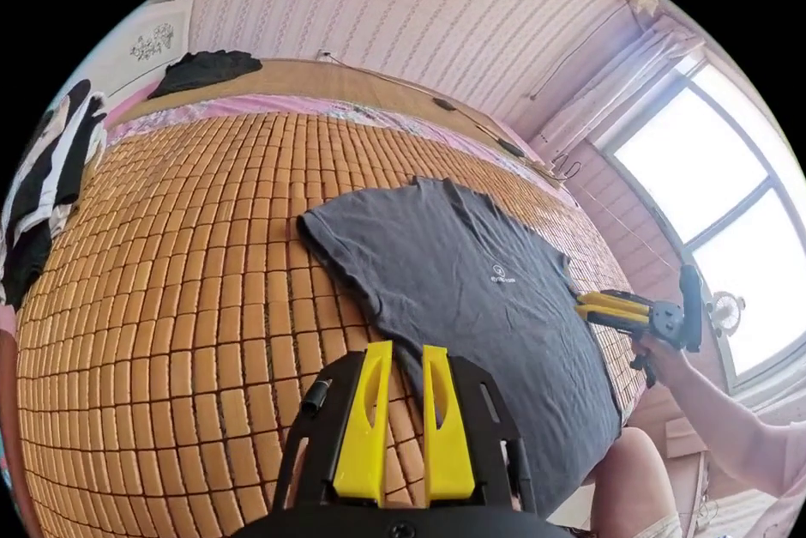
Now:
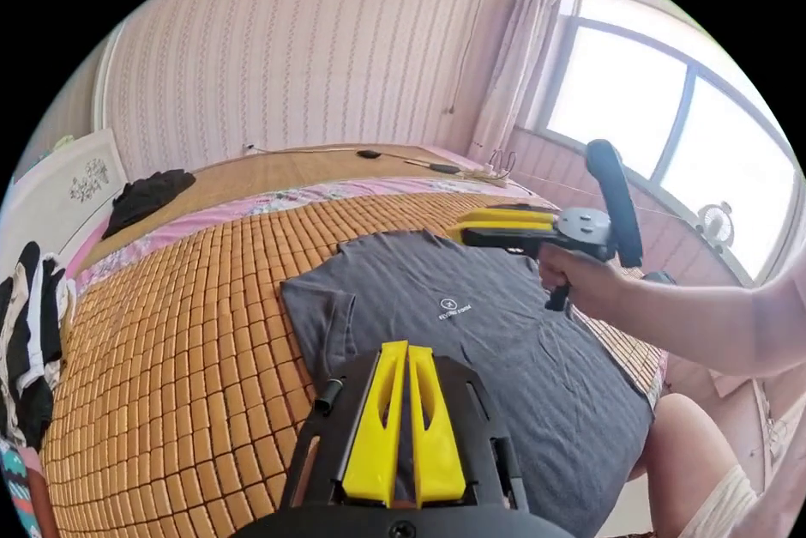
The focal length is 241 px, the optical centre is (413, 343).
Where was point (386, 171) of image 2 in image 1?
[459, 127]
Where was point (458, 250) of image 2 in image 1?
[514, 230]
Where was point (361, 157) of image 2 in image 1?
[436, 104]
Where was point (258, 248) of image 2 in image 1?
[336, 149]
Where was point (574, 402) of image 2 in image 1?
[574, 391]
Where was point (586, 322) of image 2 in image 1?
[595, 334]
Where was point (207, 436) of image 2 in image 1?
[261, 314]
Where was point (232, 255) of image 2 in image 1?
[307, 145]
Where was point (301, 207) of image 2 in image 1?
[379, 128]
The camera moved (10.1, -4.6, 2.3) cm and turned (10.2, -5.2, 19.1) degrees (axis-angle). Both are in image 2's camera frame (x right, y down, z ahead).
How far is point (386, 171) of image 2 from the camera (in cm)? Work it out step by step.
In image 1: (459, 127)
Lens distortion: too large to triangulate
Depth by eye ≈ 88.0 cm
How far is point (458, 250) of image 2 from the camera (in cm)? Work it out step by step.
In image 1: (514, 230)
Lens distortion: too large to triangulate
Depth by eye ≈ 50.7 cm
